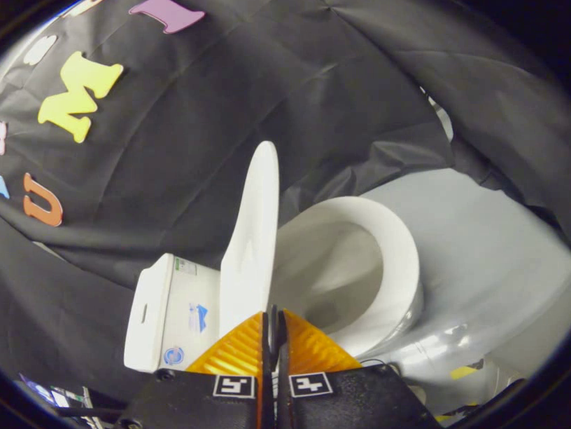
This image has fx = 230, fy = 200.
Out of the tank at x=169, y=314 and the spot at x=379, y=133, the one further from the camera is the spot at x=379, y=133.
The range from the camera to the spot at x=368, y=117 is 823 millimeters.
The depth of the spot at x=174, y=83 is 611 millimeters.
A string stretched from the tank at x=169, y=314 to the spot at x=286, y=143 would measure 853 millimeters.
